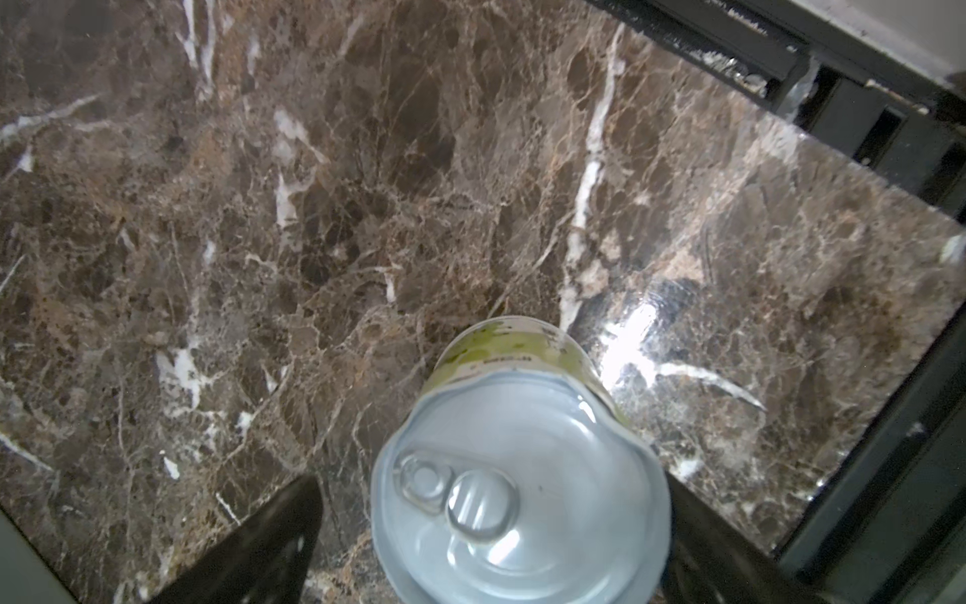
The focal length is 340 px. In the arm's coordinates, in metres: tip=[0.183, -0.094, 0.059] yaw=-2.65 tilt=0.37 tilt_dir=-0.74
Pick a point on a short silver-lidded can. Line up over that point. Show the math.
Short silver-lidded can: at (521, 502)
Spot straight below the gripper: (494, 408)
Error right in the image ≈ 0.011 m
Error up in the image ≈ 0.011 m (measured in the arm's xy plane; from this camera angle, the point appears below the landing spot)
Image right, in the arm's axes = (cos(yaw), sin(yaw)) = (cos(-2.65), sin(-2.65)) = (-0.882, -0.472)
Image up, in the arm's axes = (-sin(yaw), cos(yaw)) = (0.472, -0.882)
Move = error right × image right + error up × image up = 0.011 × (-0.882, -0.472) + 0.011 × (0.472, -0.882) = (-0.005, -0.015) m
Goal = tip + move = (0.183, -0.094) + (-0.005, -0.015) = (0.178, -0.109) m
Distance to move = √((-0.005)² + (-0.015)²) = 0.016 m
Lined up to begin with (within 0.02 m)? 0.016 < 0.02, so yes
